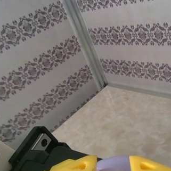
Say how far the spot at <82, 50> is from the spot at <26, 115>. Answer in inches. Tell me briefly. The distance separating the spot at <82, 50> and the spot at <26, 115> is roughly 13.0 in.
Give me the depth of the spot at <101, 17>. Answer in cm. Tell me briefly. The spot at <101, 17> appears at a camera distance of 73.5 cm.
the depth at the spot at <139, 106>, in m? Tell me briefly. In this image, the depth of the spot at <139, 106> is roughly 0.680 m.
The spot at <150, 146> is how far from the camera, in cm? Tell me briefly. Relative to the camera, the spot at <150, 146> sits at a depth of 52.3 cm.
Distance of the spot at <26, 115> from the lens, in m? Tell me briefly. The spot at <26, 115> sits 0.768 m from the camera.
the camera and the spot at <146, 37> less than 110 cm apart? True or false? True.
